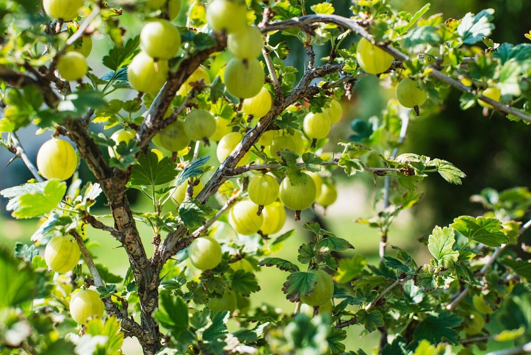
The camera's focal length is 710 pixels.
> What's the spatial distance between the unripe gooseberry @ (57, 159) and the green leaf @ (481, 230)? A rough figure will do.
From the unripe gooseberry @ (57, 159) to the green leaf @ (481, 230) it is 20cm.
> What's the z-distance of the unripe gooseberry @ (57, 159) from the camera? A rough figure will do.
The depth at the unripe gooseberry @ (57, 159) is 31cm.
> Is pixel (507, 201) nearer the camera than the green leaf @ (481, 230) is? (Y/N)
N
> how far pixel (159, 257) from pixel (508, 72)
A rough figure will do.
Straight-line distance, pixel (159, 257) to pixel (508, 72): 18cm.
